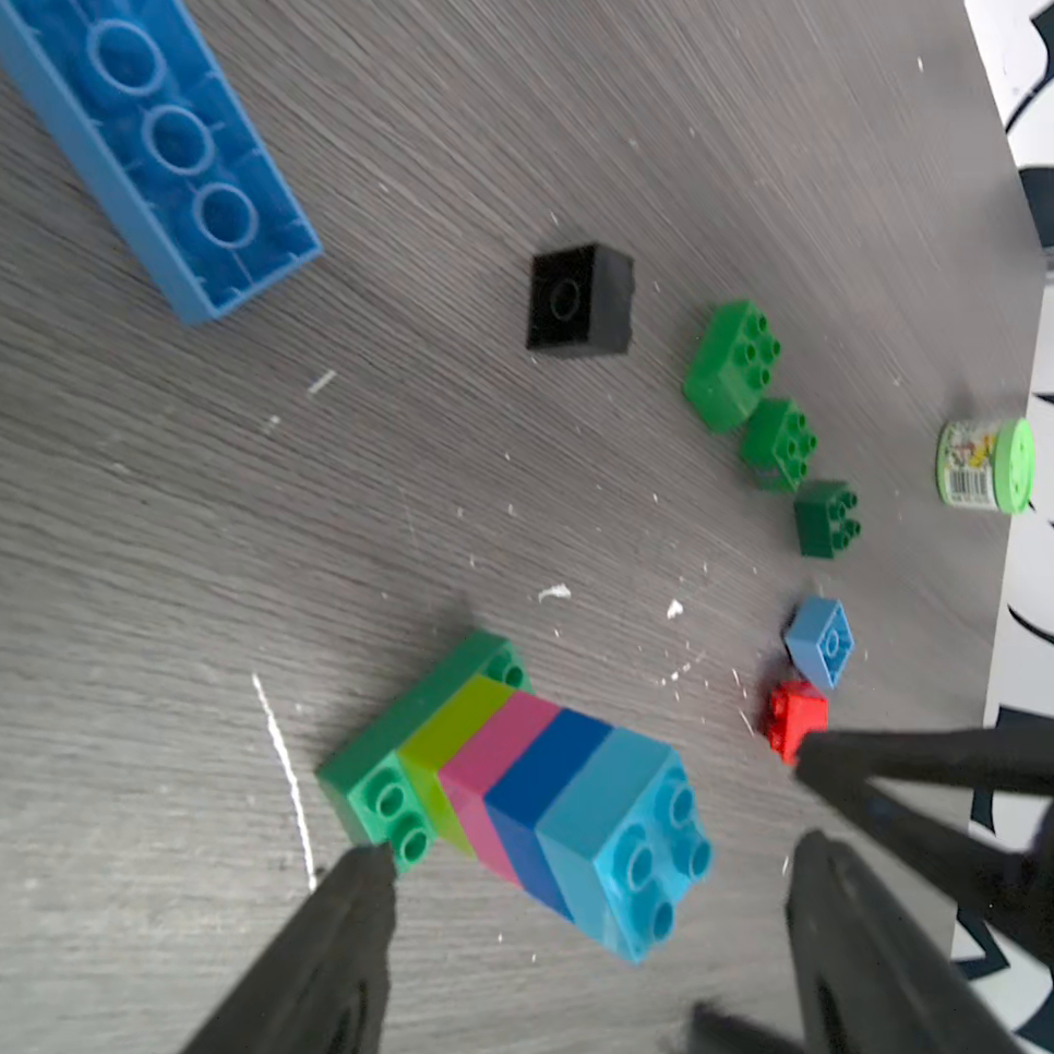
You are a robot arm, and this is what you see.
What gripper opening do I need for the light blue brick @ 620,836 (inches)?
I'd say 1.4 inches.
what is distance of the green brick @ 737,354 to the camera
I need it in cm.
It's roughly 31.9 centimeters from the lens.
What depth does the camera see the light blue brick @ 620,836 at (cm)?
The light blue brick @ 620,836 sits about 15.9 centimeters away.
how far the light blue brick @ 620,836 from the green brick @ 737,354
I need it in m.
Looks like 0.210 meters.
